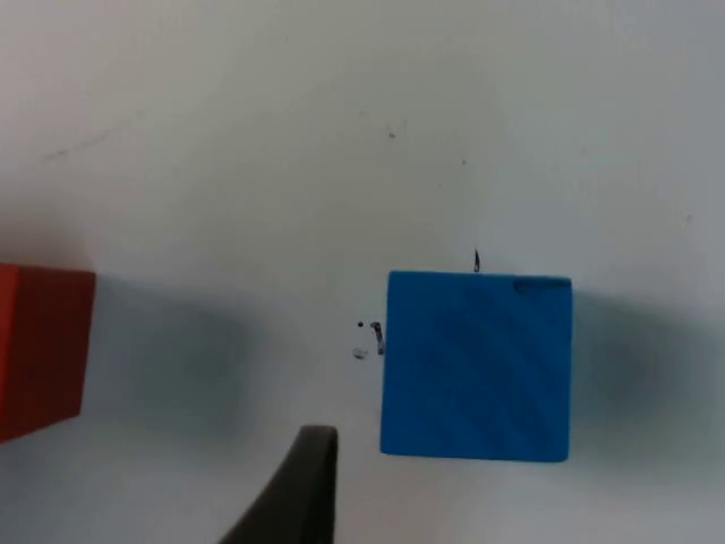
| camera depth of the red cube near (40, 348) | 20.8 centimetres |
| distance between the point at (196, 279) and the red cube near (40, 348) | 5.6 centimetres |
| the blue cube near (476, 364) vs the point at (279, 494) depth delta | 9.5 centimetres |
| the point at (192, 254) depth | 24.4 centimetres |
| straight-line distance the blue cube near (476, 364) to the point at (594, 455) | 7.4 centimetres |
| greater camera distance (the point at (196, 279), the point at (42, 292)) | the point at (196, 279) |
| the point at (648, 59) range from camera | 24.1 centimetres |
